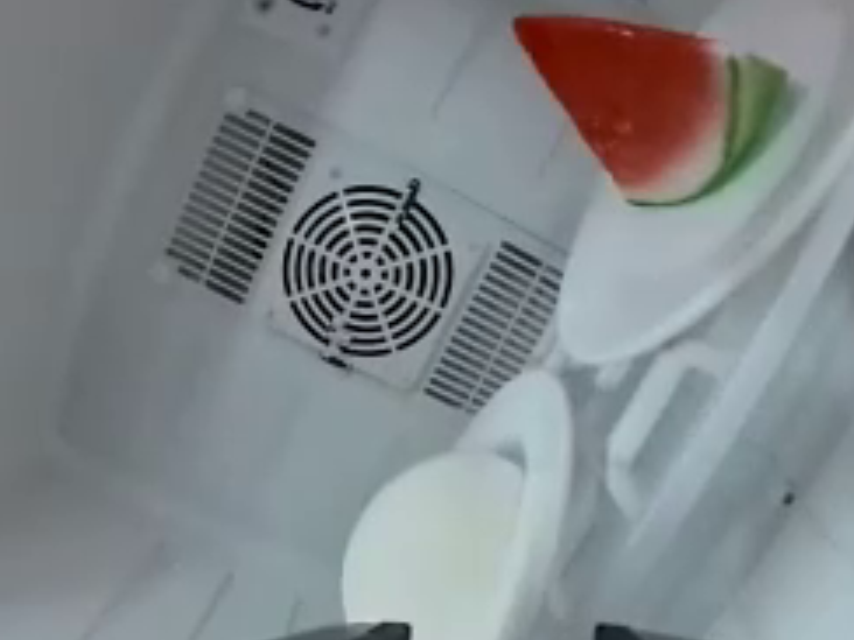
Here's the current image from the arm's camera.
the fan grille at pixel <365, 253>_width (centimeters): 8
